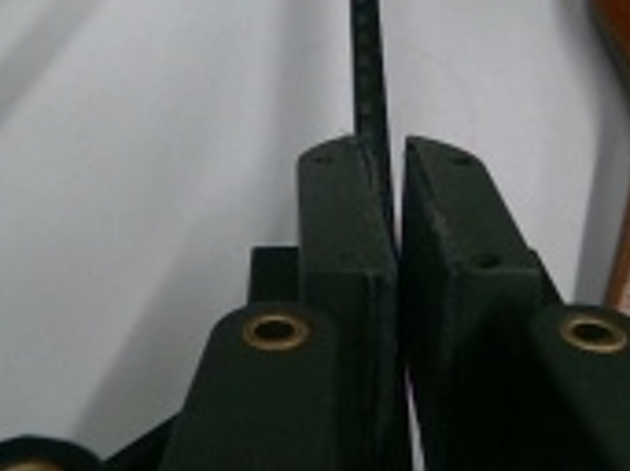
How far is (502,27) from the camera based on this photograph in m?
0.17

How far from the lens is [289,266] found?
0.09 meters

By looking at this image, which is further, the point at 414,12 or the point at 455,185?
the point at 414,12

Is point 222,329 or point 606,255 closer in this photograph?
point 222,329

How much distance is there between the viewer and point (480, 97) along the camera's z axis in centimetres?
16.1

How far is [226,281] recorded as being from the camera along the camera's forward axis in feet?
0.45

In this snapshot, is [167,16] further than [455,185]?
Yes

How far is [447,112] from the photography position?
0.519 feet

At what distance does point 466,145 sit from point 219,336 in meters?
0.10

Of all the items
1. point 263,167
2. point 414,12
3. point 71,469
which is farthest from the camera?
point 414,12

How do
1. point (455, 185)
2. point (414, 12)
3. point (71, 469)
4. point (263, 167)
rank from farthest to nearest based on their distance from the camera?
point (414, 12)
point (263, 167)
point (455, 185)
point (71, 469)

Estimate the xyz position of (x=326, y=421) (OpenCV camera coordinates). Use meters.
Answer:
(0.001, 0.014, 0.062)

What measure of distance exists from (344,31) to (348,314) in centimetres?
9.9

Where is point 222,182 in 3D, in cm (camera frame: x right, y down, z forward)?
(-1.7, -1.0, 14.4)

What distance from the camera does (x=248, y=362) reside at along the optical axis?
0.226 feet

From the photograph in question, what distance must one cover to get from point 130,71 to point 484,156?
2.77 inches

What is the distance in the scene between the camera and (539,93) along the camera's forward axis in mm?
163

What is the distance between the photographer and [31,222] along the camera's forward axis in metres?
0.14

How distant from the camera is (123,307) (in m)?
0.13

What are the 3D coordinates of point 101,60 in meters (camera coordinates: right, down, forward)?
(-0.042, -0.034, 0.154)

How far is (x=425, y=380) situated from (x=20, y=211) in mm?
84

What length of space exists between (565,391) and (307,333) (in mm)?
22
